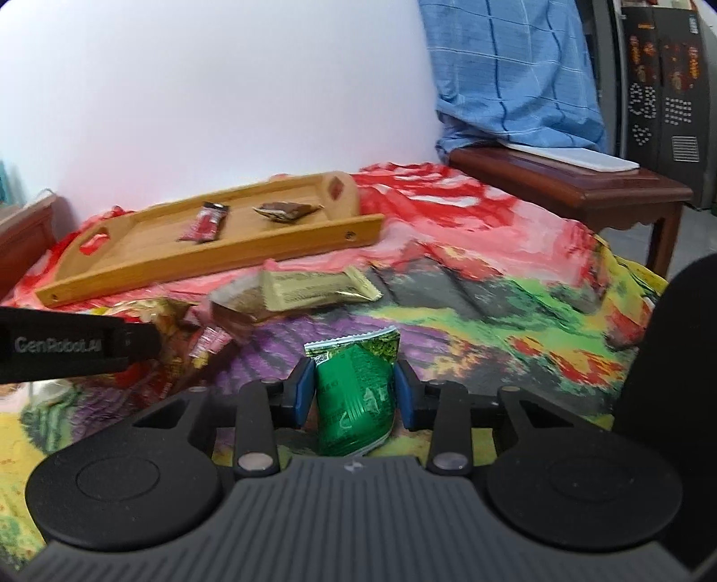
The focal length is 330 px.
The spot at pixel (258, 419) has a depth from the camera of 0.073 meters.
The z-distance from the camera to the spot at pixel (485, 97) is 0.614 meters.
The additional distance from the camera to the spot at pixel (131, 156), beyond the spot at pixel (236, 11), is 0.094 meters.
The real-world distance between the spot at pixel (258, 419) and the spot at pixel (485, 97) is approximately 0.766 meters.
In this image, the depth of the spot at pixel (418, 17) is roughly 0.578 meters.
